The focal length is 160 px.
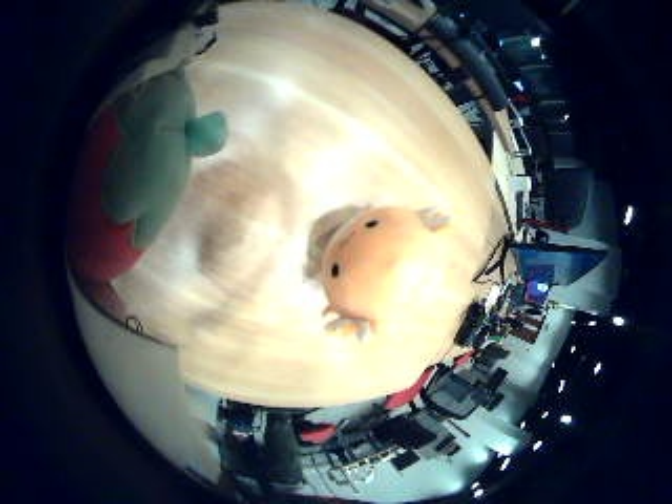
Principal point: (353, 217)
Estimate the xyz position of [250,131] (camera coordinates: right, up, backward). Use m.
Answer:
(-0.109, 0.107, -0.138)

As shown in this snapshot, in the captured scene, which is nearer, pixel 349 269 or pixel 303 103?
pixel 349 269

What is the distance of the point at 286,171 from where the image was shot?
160 mm

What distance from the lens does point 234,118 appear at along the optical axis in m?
0.127

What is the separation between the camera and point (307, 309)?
0.184m

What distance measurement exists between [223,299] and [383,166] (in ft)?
0.865

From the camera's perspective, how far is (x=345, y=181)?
189 millimetres

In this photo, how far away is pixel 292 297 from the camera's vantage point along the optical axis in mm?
176

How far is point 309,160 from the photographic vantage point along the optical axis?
0.169 m

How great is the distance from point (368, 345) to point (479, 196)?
0.443 m

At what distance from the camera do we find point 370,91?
190 millimetres

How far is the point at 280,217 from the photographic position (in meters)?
0.163

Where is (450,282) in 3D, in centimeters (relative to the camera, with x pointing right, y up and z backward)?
(22.9, -12.3, -31.2)

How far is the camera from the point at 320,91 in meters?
0.162

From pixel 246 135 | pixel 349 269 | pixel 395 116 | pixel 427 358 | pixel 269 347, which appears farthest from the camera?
pixel 427 358

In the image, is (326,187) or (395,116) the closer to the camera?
(326,187)

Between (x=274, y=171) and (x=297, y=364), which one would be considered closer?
(x=274, y=171)

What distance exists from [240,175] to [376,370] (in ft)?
1.321

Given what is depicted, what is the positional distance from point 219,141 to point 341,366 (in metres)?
0.347

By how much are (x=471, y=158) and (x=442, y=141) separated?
0.138m

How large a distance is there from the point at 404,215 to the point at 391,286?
2.28 inches

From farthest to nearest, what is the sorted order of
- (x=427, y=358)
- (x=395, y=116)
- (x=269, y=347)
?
(x=427, y=358), (x=395, y=116), (x=269, y=347)

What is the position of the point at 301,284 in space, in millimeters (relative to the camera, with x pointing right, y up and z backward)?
(-58, -67, -179)
